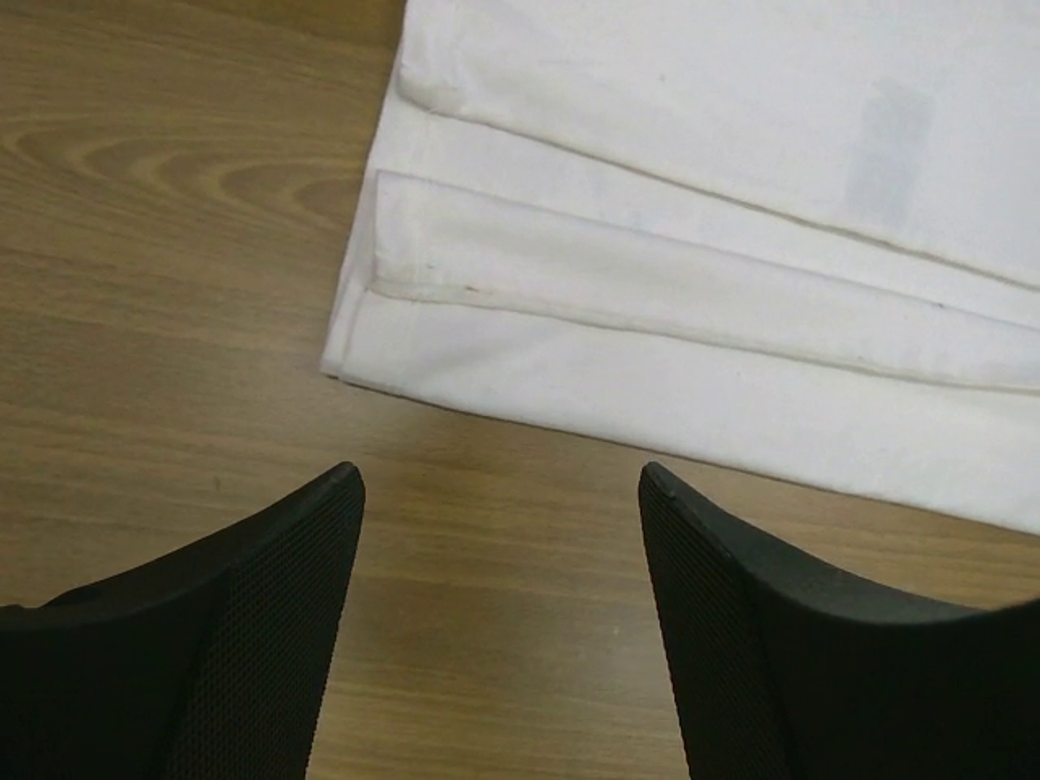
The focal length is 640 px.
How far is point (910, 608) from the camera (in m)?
0.067
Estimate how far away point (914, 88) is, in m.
0.263
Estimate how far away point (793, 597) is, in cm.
7.2
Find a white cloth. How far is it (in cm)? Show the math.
Position in the image: (572, 337)
Edge pixels: (678, 452), (739, 206)
Size in the image = sqrt((739 - 678)^2 + (452 - 206)^2) = 253 px
Physical size ≈ 10.0 cm
Distance = focal length * physical size / size in the image = 640 * 10.0 / 253 = 25.3 cm
